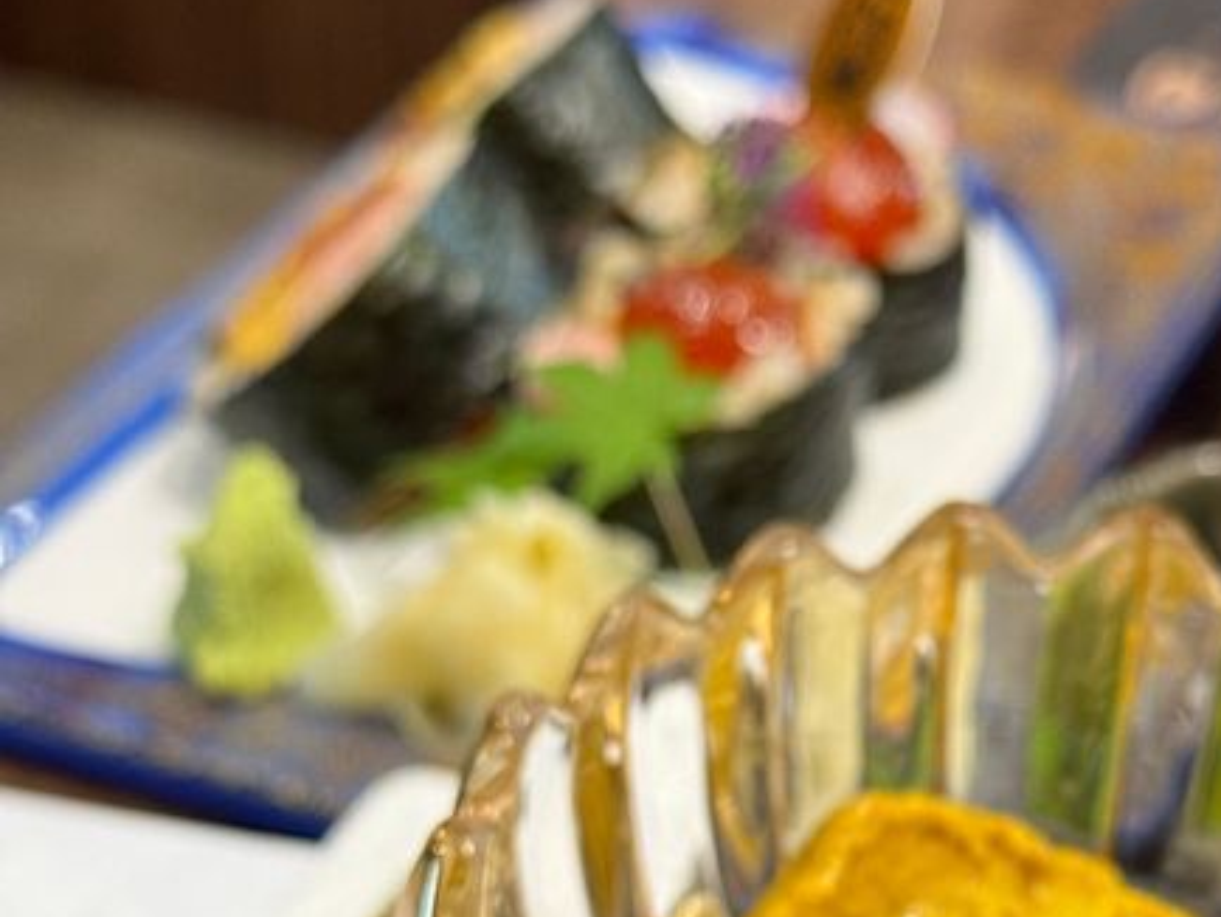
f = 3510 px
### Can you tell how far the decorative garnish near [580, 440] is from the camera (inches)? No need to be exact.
20 in

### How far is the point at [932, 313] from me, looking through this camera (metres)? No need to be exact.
0.54 m

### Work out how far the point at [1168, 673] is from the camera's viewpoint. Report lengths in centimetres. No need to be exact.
37 cm

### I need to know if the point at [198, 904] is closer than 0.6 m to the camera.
Yes

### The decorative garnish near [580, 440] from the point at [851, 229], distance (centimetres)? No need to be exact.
7 cm

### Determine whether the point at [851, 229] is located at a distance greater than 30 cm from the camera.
Yes

